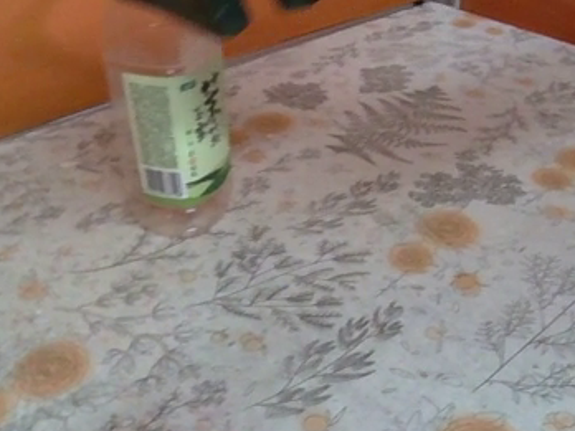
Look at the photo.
(1) Tell me which of the labelled bottle at x=172, y=106 and pixel x=397, y=197 sits nearer to the lens. Answer in a sentence.
Solution: Out of the labelled bottle at x=172, y=106 and pixel x=397, y=197, closest to the camera is the labelled bottle at x=172, y=106.
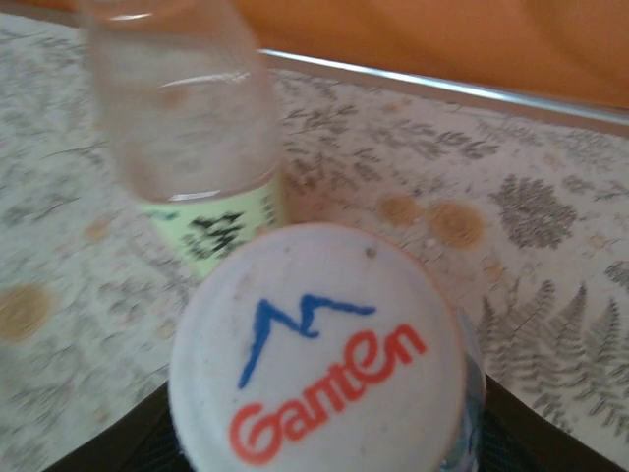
(2) Tell me which of pixel x=325, y=182 and pixel x=61, y=346 sits nearer to the lens. Answer in a sentence.
Solution: Out of pixel x=325, y=182 and pixel x=61, y=346, closest to the camera is pixel x=61, y=346.
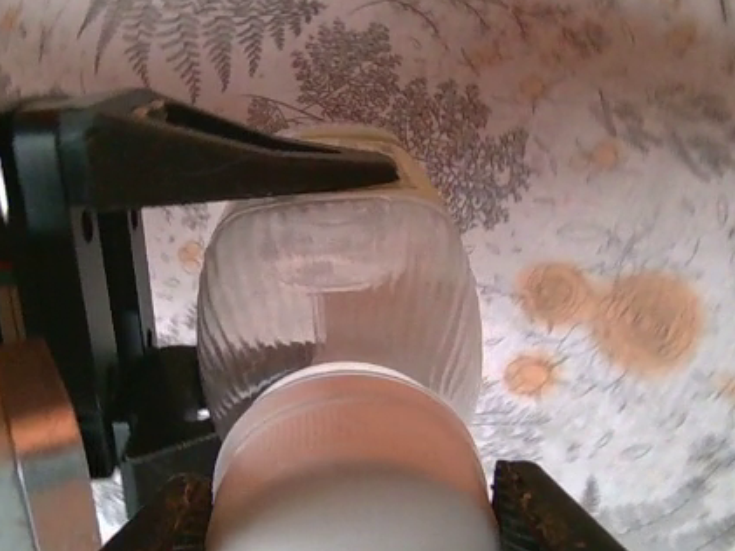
(3) Tell me which of pixel x=283, y=300 and pixel x=667, y=150 sits nearer to the lens. Answer in a sentence.
Solution: Out of pixel x=283, y=300 and pixel x=667, y=150, closest to the camera is pixel x=283, y=300.
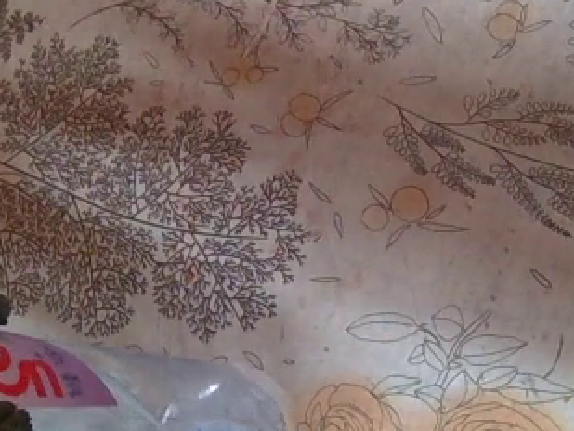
(4) Tell me which of pixel x=571, y=277 and pixel x=82, y=62 sits nearer to the lens. Answer in a sentence.
Solution: Out of pixel x=571, y=277 and pixel x=82, y=62, closest to the camera is pixel x=571, y=277.
